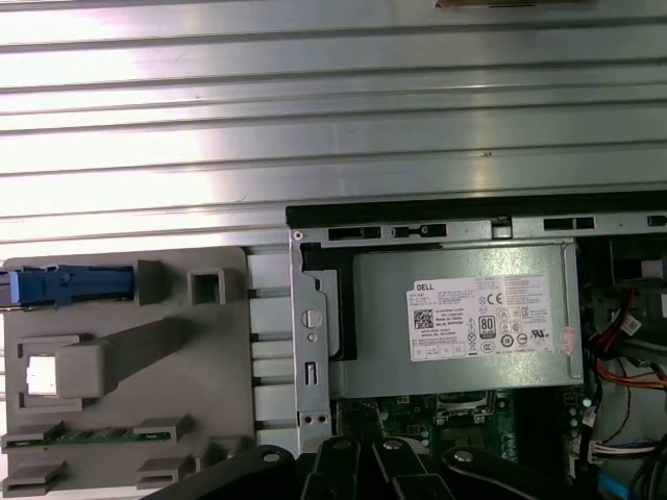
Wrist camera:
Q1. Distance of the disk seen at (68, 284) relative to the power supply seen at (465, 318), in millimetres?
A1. 234 mm

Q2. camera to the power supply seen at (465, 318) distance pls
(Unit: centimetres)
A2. 21.9 cm

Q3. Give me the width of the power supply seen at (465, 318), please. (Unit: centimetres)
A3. 7.6 cm

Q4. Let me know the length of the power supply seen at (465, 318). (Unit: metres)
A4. 0.119 m

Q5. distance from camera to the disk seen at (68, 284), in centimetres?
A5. 24.8 cm

